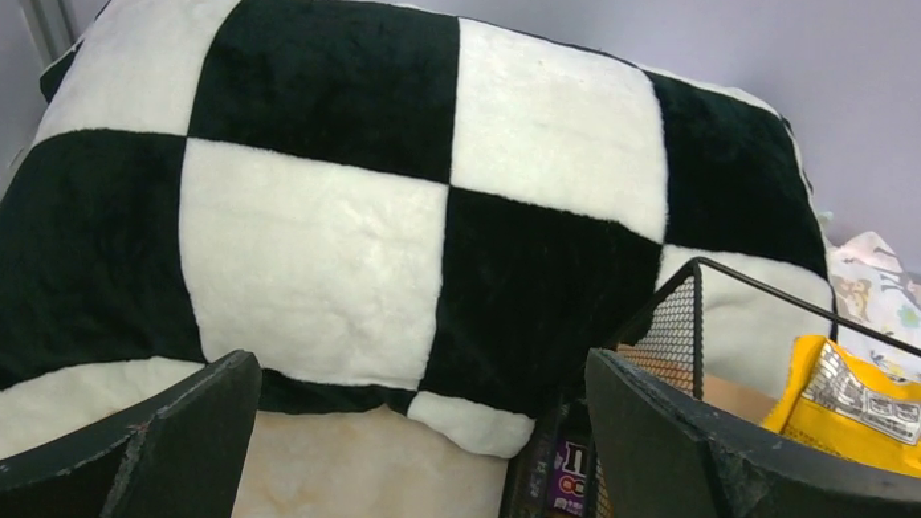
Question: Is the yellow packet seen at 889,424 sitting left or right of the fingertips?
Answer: right

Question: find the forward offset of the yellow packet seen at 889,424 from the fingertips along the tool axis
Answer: 1.6 cm

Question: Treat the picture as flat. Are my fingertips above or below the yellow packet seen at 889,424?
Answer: above

